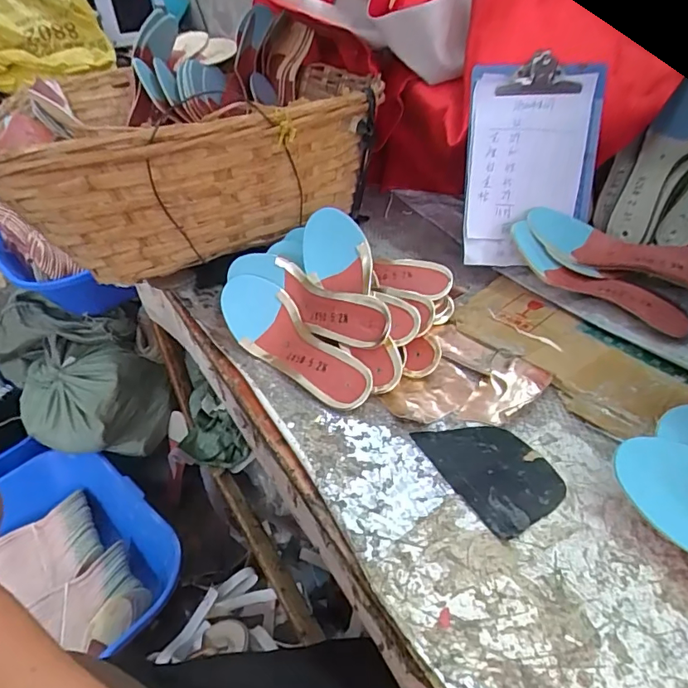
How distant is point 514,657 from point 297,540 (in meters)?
0.882

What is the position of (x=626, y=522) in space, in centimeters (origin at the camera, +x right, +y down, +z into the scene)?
(20.3, 12.8, 35.6)

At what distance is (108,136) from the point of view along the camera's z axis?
450mm

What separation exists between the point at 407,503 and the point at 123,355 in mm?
979

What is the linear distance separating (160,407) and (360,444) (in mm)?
903

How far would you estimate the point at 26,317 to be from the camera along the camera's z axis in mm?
1214

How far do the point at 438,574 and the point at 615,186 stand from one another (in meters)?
0.528

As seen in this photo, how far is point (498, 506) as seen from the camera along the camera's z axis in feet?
1.211

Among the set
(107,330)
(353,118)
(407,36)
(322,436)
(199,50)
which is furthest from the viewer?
(107,330)

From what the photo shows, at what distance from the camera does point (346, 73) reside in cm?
77.6

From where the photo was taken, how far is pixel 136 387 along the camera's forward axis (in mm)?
1167

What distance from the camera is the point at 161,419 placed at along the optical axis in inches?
47.73

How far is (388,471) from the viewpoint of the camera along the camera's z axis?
40.3 cm

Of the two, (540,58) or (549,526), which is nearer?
(549,526)

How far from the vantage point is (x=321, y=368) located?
479mm

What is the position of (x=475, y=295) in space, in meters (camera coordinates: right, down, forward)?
(0.152, -0.056, 0.572)

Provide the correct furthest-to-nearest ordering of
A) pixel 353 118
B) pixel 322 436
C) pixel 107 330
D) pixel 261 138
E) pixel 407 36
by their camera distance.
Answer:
1. pixel 107 330
2. pixel 407 36
3. pixel 353 118
4. pixel 261 138
5. pixel 322 436

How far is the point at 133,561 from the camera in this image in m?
1.066

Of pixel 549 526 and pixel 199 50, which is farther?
pixel 199 50

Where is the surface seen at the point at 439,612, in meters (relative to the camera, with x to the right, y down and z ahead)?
(0.061, 0.171, 0.315)

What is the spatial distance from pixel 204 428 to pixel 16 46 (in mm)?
1943

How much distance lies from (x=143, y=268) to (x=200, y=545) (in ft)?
2.699

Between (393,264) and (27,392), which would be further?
(27,392)
